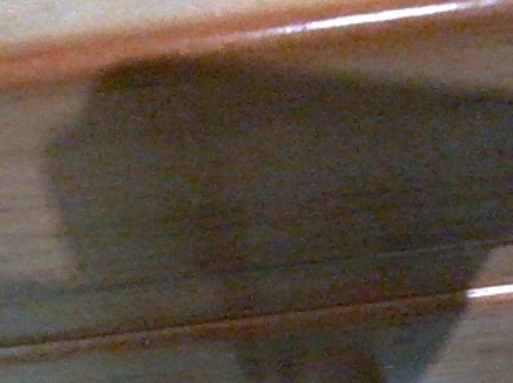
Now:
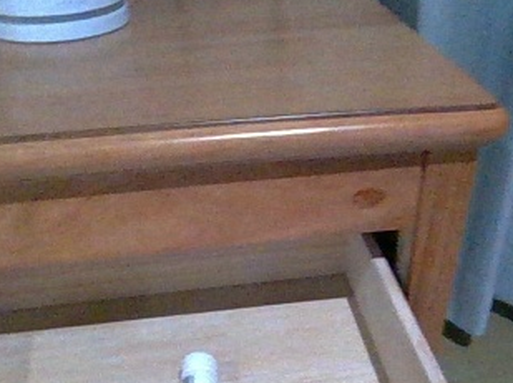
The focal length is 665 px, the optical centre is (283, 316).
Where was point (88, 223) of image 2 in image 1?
out of view
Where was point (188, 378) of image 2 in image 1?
out of view
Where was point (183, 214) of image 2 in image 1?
out of view
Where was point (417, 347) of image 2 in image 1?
out of view
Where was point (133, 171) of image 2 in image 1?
out of view
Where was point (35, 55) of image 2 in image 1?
out of view
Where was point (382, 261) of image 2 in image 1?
out of view
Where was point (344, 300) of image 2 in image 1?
out of view
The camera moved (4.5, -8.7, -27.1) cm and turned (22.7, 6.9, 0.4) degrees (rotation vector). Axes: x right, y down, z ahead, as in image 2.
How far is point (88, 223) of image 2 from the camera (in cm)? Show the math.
In image 1: out of view, so can't triangulate
Depth: about 43.2 cm
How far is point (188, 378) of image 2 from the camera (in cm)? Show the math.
In image 1: out of view, so can't triangulate
Depth: about 47.5 cm
